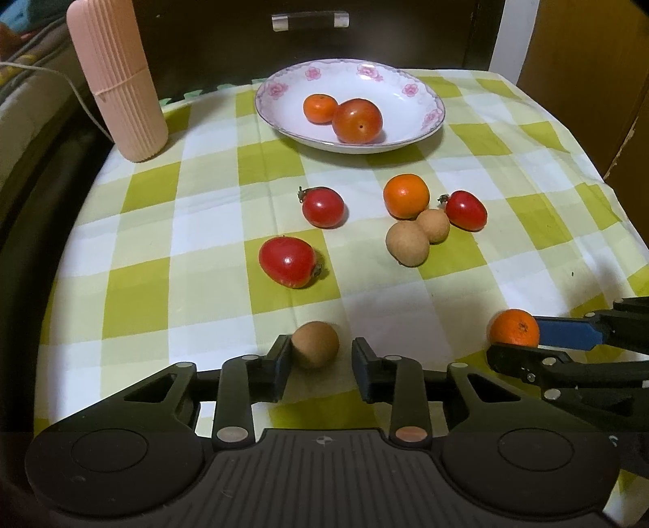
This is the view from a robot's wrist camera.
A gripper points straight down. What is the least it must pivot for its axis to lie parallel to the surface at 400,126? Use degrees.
79
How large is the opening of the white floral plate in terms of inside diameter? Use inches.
6.9
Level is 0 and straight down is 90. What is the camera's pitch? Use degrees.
58
